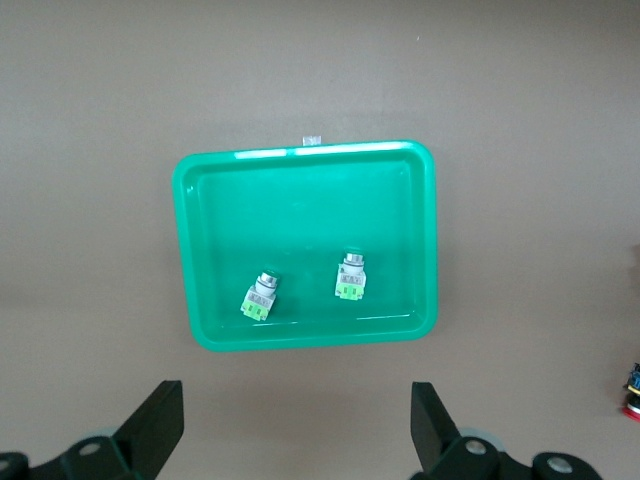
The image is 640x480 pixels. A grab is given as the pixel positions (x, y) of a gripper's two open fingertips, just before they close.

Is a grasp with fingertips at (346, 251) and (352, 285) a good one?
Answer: No

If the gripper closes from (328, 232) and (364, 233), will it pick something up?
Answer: No

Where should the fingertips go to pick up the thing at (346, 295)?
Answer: [[329, 269], [370, 275]]

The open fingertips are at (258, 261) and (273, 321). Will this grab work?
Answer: Yes

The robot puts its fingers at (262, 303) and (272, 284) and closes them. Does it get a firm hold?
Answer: No

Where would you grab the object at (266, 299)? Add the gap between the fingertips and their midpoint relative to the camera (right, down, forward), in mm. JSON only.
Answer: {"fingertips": [[243, 283], [282, 300]], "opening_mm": 57, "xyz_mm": [-83, 66, 535]}

